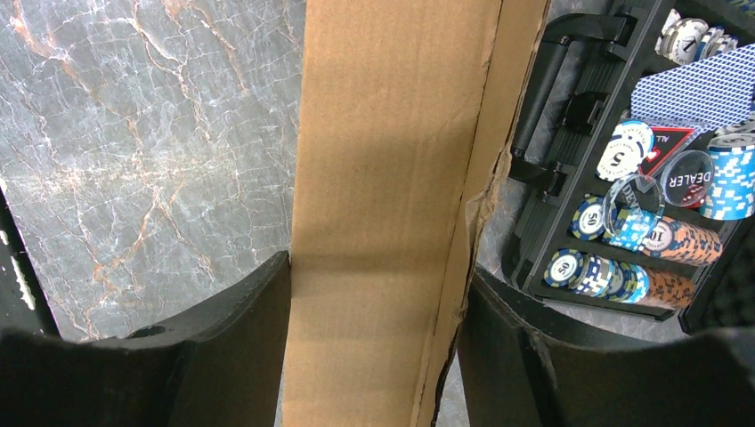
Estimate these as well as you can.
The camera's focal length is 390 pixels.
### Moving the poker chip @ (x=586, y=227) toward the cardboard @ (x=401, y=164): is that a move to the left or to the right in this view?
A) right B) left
B

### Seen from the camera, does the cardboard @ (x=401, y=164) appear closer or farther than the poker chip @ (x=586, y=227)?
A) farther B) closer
B

